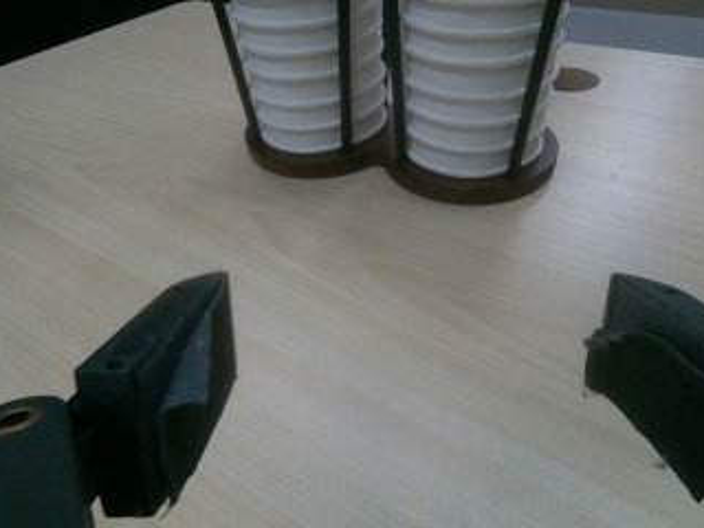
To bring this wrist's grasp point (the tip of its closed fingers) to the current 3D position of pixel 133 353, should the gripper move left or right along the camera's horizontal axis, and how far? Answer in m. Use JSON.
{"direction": "left", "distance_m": 0.044}

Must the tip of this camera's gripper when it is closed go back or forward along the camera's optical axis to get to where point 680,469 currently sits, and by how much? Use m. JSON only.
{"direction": "back", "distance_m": 0.040}

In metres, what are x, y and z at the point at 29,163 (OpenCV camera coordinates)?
(-0.234, -0.073, 0.356)

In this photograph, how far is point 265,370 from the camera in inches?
7.90

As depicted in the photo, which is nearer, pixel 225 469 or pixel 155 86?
pixel 225 469

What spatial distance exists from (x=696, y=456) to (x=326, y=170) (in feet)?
0.833

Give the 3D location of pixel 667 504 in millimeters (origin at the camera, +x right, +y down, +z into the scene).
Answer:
(100, 76, 146)

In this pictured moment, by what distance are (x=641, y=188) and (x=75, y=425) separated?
0.948 ft

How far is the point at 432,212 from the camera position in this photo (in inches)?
10.49

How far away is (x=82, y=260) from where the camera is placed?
0.876 feet

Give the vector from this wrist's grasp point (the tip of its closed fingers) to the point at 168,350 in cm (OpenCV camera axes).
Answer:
(-4.0, 0.6, -4.0)

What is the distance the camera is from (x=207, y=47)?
50.3 centimetres

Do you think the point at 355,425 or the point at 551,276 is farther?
the point at 551,276

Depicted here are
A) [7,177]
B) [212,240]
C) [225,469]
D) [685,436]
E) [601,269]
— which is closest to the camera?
[685,436]

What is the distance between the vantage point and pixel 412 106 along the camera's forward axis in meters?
0.255

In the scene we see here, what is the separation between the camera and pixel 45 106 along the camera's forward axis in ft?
1.409

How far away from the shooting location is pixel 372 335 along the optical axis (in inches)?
8.21

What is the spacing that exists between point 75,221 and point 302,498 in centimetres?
22.8

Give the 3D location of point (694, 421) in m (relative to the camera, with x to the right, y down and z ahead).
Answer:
(0.051, 0.024, 0.069)

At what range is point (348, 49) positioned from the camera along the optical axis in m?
0.255

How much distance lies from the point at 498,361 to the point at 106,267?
0.676 ft

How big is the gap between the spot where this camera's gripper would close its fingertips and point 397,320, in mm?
103

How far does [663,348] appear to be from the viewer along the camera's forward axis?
7.5 cm

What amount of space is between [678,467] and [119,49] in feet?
1.977

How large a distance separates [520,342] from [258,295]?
0.122 metres

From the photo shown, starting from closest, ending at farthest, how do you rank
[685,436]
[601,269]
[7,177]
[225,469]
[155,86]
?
[685,436] < [225,469] < [601,269] < [7,177] < [155,86]
